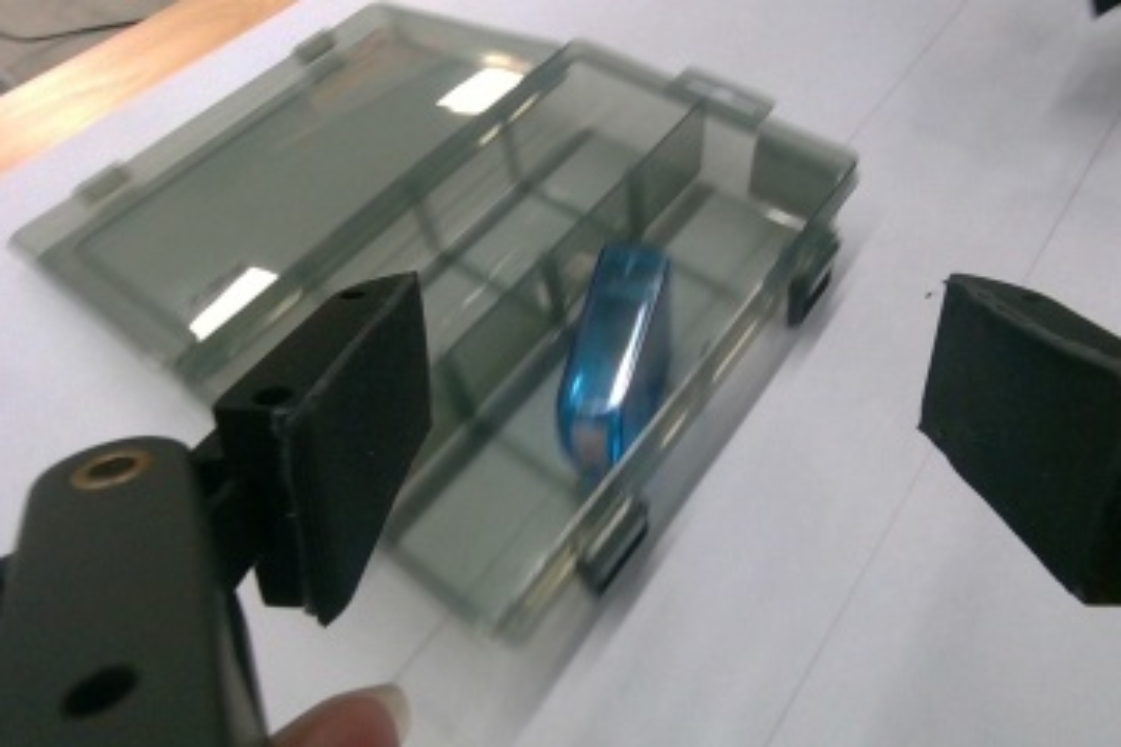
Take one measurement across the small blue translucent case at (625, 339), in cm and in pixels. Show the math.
Real span ≈ 7.0 cm
Edge pixels: (586, 478), (651, 251)
Span in the image = √((651 - 586)² + (478 - 251)²) = 236 px
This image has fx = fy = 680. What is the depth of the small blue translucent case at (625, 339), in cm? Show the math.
Depth = focal length · real span / span in the image = 680 · 7.0 / 236 = 20.2 cm
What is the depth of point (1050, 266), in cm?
26.4
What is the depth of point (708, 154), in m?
0.280
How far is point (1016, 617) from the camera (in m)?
0.196
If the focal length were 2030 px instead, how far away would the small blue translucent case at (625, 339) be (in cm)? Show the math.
Depth = focal length · real span / span in the image = 2030 · 7.0 / 236 = 60.2 cm
